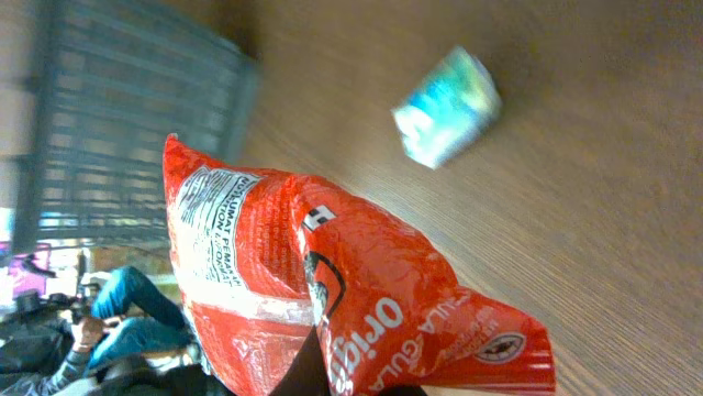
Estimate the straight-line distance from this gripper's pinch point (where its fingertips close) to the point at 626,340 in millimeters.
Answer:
186

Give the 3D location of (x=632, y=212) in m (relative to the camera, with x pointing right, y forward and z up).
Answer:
(0.159, 0.198, -0.009)

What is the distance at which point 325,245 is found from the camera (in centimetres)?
7.8

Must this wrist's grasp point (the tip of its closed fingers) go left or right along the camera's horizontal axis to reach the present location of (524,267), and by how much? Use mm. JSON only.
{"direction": "right", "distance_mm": 118}

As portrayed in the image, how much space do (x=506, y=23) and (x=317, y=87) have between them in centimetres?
24.6

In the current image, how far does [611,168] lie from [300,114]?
36.4 cm

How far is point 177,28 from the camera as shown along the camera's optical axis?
1.573ft

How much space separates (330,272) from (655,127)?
0.218m

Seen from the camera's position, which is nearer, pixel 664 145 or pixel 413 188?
pixel 664 145

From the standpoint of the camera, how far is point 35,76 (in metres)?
0.404

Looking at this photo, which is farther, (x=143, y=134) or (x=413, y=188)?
(x=143, y=134)

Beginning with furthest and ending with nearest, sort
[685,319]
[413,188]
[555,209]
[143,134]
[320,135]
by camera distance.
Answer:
[143,134], [320,135], [413,188], [555,209], [685,319]

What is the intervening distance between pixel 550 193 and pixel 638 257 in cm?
5.9

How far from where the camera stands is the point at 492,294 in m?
0.252

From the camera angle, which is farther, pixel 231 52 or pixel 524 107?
pixel 231 52

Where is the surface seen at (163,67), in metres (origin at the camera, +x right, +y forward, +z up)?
(-0.253, 0.483, 0.176)

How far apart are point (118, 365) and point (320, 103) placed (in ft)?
1.417

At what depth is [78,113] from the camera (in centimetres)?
44.5

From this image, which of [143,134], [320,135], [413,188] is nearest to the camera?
[413,188]

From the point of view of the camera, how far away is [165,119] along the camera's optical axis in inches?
20.18

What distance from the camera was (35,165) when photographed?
0.443 metres

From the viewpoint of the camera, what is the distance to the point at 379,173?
0.354m

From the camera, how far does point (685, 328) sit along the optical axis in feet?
0.578

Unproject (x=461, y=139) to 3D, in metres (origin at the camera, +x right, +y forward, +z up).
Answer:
(0.086, 0.268, 0.043)

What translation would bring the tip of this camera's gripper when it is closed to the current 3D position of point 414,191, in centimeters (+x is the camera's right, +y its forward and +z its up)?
(5.9, 22.3, 3.9)

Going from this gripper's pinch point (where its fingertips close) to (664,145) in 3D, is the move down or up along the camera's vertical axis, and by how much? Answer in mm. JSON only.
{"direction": "up", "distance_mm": 62}

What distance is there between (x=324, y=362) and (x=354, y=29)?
416mm
